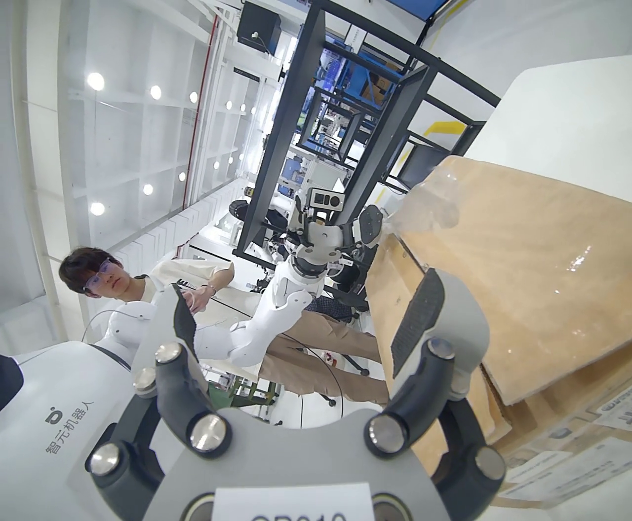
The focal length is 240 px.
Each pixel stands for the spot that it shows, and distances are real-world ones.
Measured point to point, point <173, 335> and point <408, 374> are 0.08 m apart.
Measured point to point, point <336, 200> and point <330, 71> are 2.99 m apart.
Measured point to point, point <303, 299> and point <478, 203> are 0.34 m apart.
Of point <336, 200> and point <478, 203>, the camera is closer to point <478, 203>.
